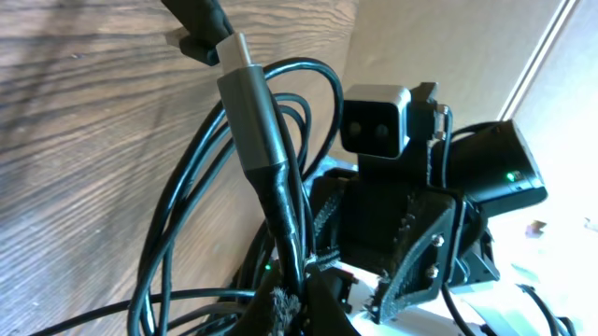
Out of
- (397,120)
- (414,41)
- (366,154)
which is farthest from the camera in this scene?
(414,41)

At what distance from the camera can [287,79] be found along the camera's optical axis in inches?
16.17

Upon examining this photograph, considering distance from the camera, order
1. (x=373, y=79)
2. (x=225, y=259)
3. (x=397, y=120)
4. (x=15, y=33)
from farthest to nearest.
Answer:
(x=373, y=79) > (x=225, y=259) > (x=397, y=120) > (x=15, y=33)

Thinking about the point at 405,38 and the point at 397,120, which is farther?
the point at 405,38

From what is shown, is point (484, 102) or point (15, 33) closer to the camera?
point (15, 33)

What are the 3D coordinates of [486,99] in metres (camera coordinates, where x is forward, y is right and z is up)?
(0.770, 0.476, 0.177)

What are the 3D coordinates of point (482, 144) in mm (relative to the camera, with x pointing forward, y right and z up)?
(232, 141, 19)

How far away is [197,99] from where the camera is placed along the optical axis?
23.2 centimetres

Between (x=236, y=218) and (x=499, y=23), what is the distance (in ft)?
2.444

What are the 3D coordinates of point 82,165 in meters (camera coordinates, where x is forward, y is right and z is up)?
(0.154, -0.111, 0.002)

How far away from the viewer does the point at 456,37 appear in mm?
736

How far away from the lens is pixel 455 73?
2.520ft

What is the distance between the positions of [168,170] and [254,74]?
0.558 feet

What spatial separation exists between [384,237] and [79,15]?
206mm

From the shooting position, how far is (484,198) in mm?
245

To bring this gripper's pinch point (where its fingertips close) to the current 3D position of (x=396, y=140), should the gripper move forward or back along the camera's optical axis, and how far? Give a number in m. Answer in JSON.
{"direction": "forward", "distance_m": 0.084}

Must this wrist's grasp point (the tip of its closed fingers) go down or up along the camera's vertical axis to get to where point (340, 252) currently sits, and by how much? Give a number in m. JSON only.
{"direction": "down", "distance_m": 0.028}

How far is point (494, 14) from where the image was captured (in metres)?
0.695

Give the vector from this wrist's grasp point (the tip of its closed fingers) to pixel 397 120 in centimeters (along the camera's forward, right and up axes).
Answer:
(7.8, 5.7, 6.1)

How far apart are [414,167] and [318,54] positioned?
0.383 m

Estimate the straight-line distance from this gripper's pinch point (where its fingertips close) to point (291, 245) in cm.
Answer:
2.0

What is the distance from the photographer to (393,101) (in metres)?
0.171

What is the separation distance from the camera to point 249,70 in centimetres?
7.9

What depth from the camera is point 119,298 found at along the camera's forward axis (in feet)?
0.701

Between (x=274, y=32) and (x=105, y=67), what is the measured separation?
0.702 ft

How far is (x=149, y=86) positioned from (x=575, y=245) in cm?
110.7

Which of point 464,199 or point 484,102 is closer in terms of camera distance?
point 464,199
